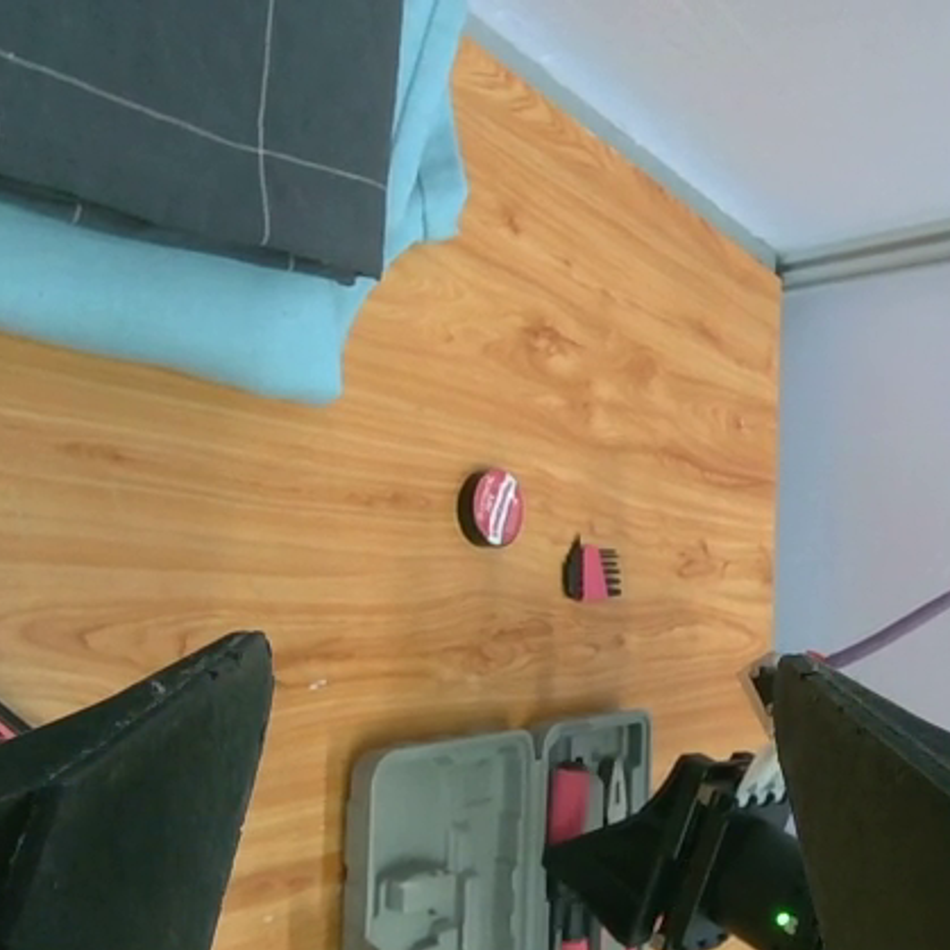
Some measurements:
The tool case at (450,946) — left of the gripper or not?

yep

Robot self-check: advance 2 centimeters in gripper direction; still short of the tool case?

yep

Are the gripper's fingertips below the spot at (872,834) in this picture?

nope

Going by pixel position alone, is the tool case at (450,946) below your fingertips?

yep

